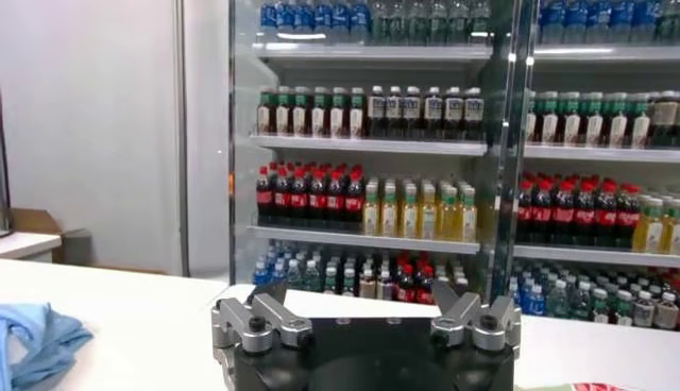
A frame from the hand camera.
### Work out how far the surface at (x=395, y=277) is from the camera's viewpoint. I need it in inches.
53.9 in.

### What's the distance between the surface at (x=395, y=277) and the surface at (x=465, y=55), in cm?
86.4 cm.

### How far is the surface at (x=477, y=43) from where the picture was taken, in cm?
127.1 cm.

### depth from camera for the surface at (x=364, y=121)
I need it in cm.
134.9 cm.

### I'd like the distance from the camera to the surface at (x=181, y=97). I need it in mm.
1973 mm.

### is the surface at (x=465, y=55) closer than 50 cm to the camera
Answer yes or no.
No.

